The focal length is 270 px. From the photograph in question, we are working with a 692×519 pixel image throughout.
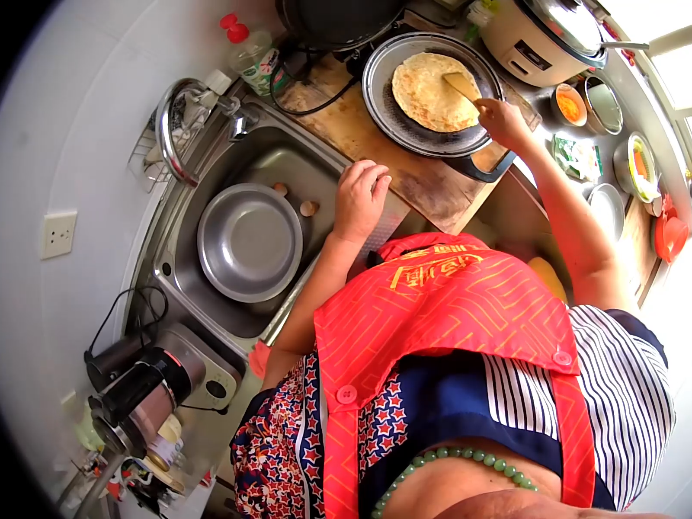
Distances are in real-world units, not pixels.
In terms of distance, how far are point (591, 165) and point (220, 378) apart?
1174 mm

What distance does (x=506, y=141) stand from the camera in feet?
1.061

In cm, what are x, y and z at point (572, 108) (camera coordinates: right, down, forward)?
(60.3, -42.5, 43.9)

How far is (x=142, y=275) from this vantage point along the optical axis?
0.620 meters

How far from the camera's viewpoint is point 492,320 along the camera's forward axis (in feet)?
0.523

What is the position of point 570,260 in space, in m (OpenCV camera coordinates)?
(0.315, 0.002, 0.277)

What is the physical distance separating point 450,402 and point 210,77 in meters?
0.527

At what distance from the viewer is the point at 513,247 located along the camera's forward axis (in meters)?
1.443

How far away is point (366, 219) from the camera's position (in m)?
0.390

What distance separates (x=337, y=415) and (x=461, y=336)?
109mm

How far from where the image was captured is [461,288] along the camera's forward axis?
0.634ft

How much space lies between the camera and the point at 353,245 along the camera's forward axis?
1.303 feet

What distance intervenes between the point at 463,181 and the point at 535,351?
0.468 meters

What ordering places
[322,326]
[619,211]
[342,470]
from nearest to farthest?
[342,470], [322,326], [619,211]

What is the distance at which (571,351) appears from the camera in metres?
0.141

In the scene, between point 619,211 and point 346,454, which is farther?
point 619,211

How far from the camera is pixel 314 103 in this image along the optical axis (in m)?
0.506

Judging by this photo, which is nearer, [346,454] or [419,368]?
[346,454]

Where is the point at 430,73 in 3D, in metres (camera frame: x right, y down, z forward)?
(0.163, -0.389, 0.433)

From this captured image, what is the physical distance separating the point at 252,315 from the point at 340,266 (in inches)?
19.47

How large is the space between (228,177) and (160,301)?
42.2 cm

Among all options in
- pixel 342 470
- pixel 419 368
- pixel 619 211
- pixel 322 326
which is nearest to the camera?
pixel 342 470
